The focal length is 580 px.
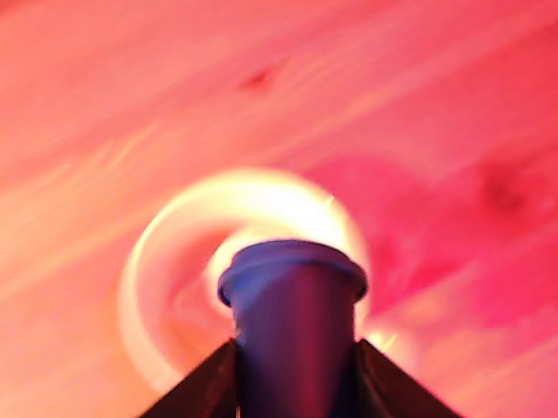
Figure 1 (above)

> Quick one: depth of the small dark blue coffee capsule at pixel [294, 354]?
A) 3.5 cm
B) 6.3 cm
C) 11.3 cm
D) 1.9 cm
C
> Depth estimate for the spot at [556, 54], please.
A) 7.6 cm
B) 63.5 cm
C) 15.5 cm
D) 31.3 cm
D
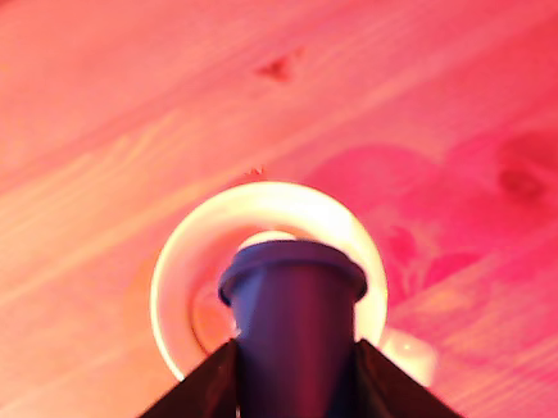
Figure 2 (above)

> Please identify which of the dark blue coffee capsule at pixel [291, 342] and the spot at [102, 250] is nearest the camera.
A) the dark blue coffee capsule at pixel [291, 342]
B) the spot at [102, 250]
A
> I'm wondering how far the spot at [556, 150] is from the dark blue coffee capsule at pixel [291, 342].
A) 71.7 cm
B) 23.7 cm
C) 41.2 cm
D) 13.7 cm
B
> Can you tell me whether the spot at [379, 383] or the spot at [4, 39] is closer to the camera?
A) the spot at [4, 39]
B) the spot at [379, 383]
B
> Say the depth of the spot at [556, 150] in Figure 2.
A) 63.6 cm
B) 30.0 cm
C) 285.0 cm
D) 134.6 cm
B
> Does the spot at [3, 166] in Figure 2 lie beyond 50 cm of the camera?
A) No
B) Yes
A
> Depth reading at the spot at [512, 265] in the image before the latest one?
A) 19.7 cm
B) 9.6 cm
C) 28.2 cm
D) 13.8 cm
C
